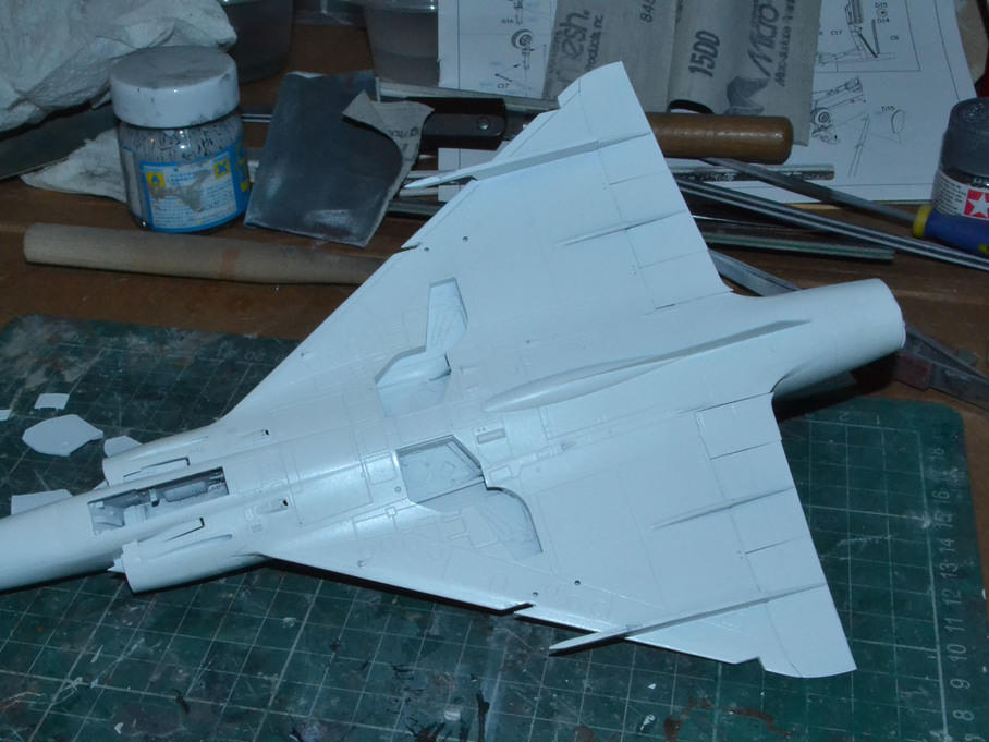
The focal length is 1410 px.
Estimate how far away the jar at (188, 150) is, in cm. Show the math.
Edges: (179, 44), (179, 233)
True span ≈ 7.1 cm
Span in pixels = 233 - 44 = 189 px
Depth = focal length * true span / span in pixels = 1410 * 7.1 / 189 = 53.0 cm
